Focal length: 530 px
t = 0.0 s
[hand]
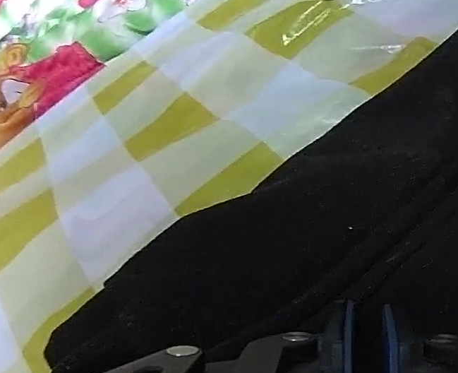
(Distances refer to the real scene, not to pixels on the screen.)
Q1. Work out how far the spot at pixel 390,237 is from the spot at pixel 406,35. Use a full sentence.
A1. In the real scene, the spot at pixel 390,237 and the spot at pixel 406,35 are separated by 0.157m, point to point.

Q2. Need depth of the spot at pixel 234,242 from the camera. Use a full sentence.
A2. The spot at pixel 234,242 lies at roughly 0.197m from the camera.

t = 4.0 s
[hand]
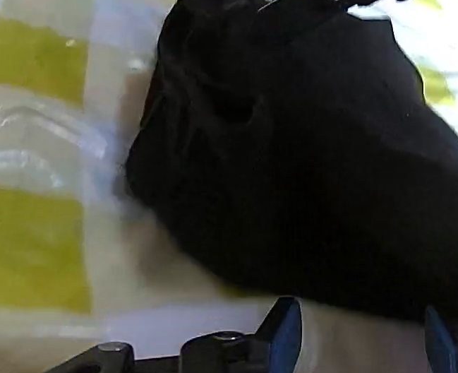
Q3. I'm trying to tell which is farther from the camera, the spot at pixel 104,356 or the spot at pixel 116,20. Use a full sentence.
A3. Seen from the camera, of the spot at pixel 104,356 and the spot at pixel 116,20 the further one is the spot at pixel 116,20.

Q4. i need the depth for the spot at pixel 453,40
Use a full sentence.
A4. The camera sees the spot at pixel 453,40 at a depth of 0.562m.

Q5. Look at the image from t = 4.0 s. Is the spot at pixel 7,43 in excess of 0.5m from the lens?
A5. No.

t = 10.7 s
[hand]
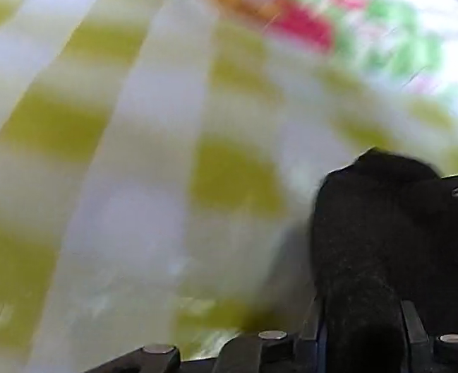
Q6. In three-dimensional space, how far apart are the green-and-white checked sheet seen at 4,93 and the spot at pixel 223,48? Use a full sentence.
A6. In the real scene, the green-and-white checked sheet seen at 4,93 and the spot at pixel 223,48 are separated by 0.206m, point to point.

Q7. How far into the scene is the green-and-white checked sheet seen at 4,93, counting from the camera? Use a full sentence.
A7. In camera coordinates, the green-and-white checked sheet seen at 4,93 has a depth of 0.297m.

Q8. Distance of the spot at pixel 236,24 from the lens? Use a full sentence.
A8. The spot at pixel 236,24 sits 0.515m from the camera.

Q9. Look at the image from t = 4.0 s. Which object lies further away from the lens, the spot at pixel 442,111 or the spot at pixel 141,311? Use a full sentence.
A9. Comparing how far the spot at pixel 442,111 and the spot at pixel 141,311 are from the camera, the farther is the spot at pixel 442,111.

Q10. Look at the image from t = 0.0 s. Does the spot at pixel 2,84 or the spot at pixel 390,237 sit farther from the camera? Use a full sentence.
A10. Between the spot at pixel 2,84 and the spot at pixel 390,237, the greater distance from the camera belongs to the spot at pixel 2,84.

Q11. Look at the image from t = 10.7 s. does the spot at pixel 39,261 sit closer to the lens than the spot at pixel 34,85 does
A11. Yes.

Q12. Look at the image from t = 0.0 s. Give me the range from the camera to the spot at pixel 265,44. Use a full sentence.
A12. Along the camera's viewing axis, the spot at pixel 265,44 is 0.345m out.

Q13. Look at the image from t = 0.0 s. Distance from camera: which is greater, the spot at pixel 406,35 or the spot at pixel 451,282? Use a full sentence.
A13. Of the spot at pixel 406,35 and the spot at pixel 451,282, the camera is farther from the spot at pixel 406,35.

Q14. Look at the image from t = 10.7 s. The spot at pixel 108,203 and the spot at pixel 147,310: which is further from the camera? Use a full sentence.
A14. Of the spot at pixel 108,203 and the spot at pixel 147,310, the one sitting further away is the spot at pixel 108,203.

